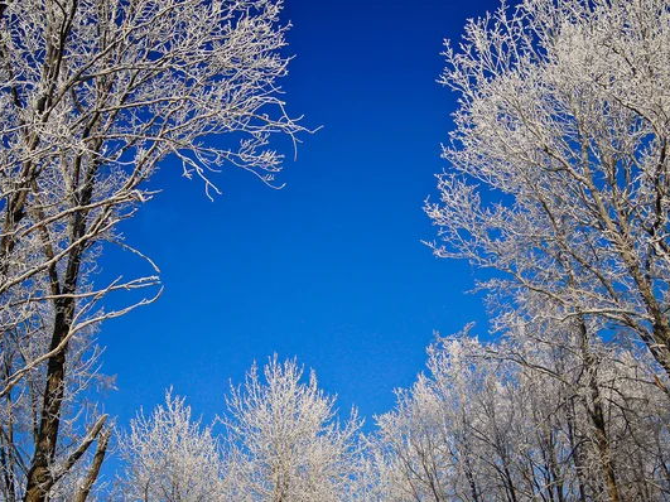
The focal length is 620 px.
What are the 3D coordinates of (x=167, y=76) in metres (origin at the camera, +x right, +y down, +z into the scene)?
(-1.37, -1.42, 5.00)

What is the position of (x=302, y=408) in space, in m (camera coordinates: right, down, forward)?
(-1.11, 5.31, 20.82)

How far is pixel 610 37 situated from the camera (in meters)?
7.27

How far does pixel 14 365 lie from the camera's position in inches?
195

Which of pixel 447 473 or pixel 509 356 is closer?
pixel 509 356

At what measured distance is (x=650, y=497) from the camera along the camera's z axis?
12.3 m

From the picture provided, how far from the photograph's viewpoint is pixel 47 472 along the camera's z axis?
3.89 meters

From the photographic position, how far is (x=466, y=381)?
14.6m

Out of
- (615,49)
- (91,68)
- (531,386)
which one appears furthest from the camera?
(531,386)

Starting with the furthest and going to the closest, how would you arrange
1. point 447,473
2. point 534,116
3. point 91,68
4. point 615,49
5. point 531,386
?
point 447,473 → point 531,386 → point 534,116 → point 615,49 → point 91,68

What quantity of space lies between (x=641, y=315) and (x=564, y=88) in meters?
3.14

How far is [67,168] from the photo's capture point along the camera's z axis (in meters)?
4.85

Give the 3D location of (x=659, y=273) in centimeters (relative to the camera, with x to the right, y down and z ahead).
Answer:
(390, 27, 747)

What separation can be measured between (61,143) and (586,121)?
7.09m

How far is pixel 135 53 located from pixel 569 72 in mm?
5866

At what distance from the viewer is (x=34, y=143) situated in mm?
3235

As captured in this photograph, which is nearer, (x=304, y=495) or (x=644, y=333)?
(x=644, y=333)

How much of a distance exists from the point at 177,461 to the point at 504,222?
14724mm

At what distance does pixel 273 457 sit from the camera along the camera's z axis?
1976 centimetres

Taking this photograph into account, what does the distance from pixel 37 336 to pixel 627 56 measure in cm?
706

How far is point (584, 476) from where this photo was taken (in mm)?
9262

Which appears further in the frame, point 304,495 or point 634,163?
point 304,495

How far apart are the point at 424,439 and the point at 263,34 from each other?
1418cm
